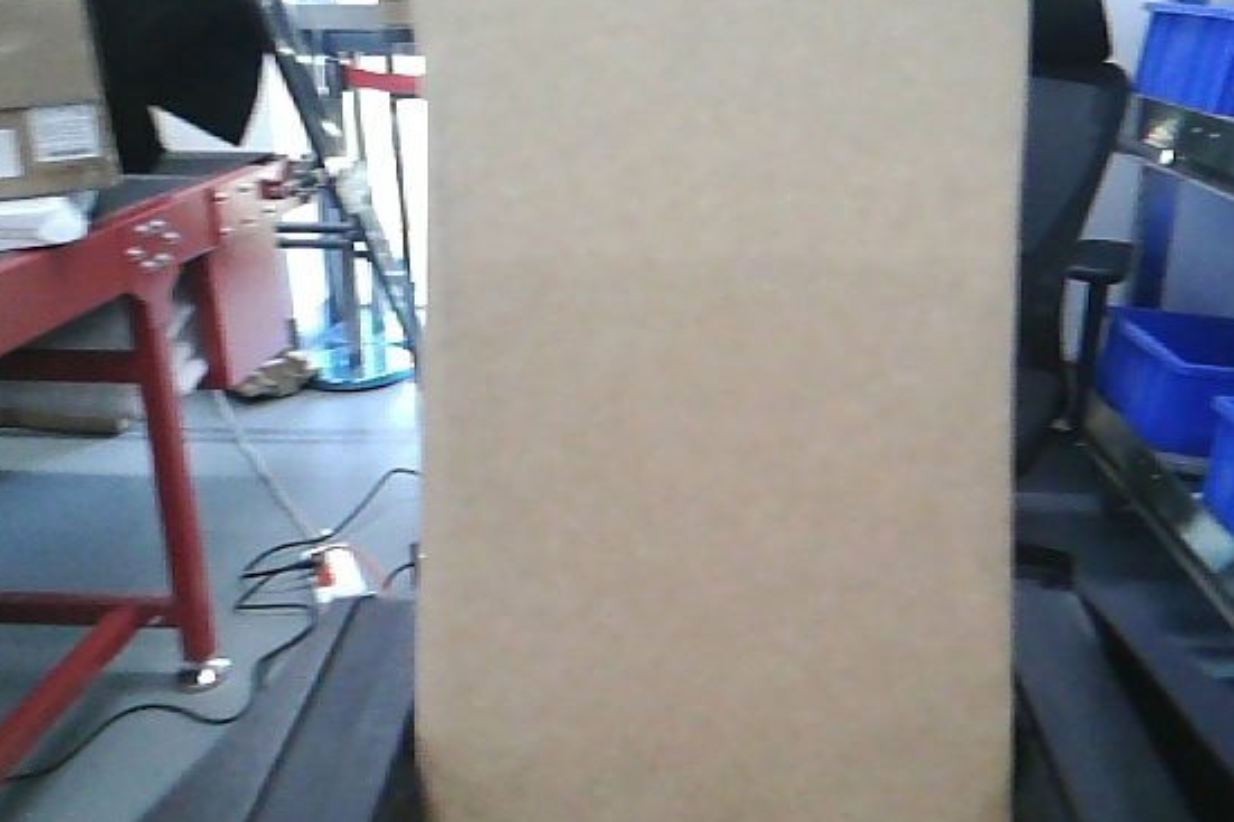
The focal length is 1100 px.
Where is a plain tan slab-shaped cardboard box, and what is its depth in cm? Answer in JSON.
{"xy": [724, 86], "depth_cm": 8.3}
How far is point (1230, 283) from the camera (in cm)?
225.9
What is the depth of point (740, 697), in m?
0.085
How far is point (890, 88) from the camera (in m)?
0.084
